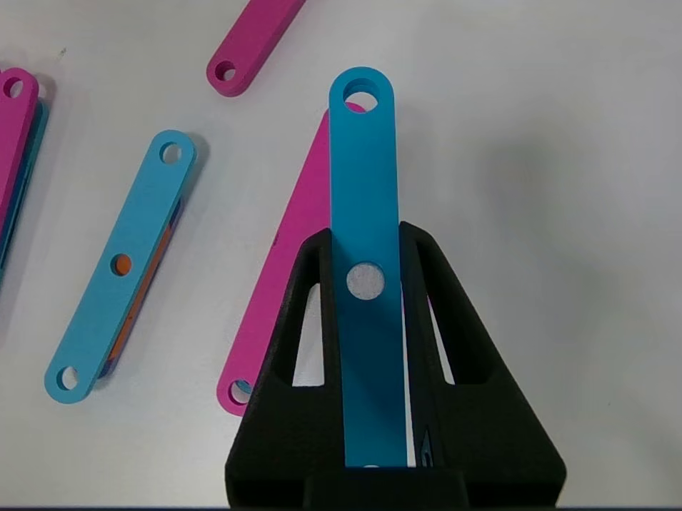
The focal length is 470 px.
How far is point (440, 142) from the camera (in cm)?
18.9
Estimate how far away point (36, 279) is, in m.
0.206
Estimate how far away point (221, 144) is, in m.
0.201
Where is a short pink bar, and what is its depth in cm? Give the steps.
Location: (241, 52)
Edges: (232, 27), (270, 52)
Span in the image = sqrt((270 - 232)**2 + (52 - 27)**2) = 45 px
Real span ~ 1.9 cm
Depth = focal length * real span / span in the image = 470 * 1.9 / 45 = 19.8 cm
